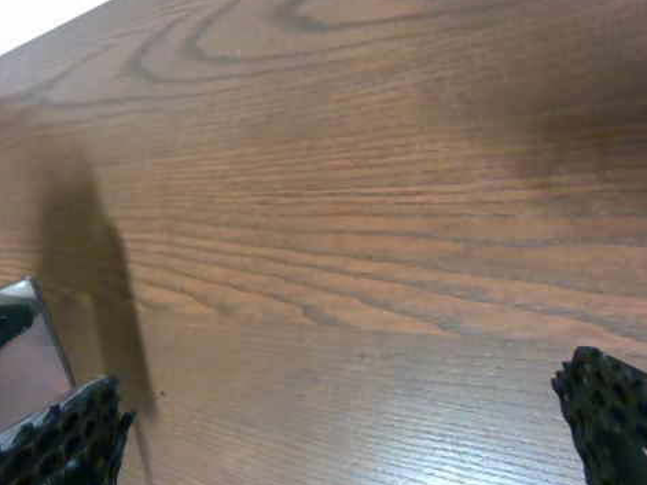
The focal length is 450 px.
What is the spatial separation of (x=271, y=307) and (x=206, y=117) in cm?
18.3

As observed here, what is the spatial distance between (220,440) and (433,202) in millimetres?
228

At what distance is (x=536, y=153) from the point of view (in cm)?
24.6

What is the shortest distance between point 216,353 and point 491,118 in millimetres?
253

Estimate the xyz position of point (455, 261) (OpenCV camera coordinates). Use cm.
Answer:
(7.7, 1.1, 25.9)

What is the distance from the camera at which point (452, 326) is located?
0.254 meters

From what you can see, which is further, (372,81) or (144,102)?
(144,102)

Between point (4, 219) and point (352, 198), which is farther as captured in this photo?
point (4, 219)

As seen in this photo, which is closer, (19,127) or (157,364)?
(157,364)

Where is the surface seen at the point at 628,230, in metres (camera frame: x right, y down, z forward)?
(0.151, -0.006, 0.218)

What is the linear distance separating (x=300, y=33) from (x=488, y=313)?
0.838 feet

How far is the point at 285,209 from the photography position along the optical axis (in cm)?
33.0

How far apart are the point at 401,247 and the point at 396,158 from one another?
0.194 ft

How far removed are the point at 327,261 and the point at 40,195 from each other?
40.5 cm

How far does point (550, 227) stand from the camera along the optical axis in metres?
0.236

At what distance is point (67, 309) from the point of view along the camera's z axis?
17.82 inches

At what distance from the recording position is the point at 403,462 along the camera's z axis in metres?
0.256

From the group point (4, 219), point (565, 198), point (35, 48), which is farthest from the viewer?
point (35, 48)

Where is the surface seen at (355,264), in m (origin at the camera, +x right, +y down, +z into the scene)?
(0.021, 0.014, 0.293)

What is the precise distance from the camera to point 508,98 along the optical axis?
10.17 inches

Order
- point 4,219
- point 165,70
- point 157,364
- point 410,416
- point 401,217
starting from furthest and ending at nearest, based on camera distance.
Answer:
point 4,219 → point 165,70 → point 157,364 → point 401,217 → point 410,416

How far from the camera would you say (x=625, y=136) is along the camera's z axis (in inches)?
8.87

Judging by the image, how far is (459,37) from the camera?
0.281 meters
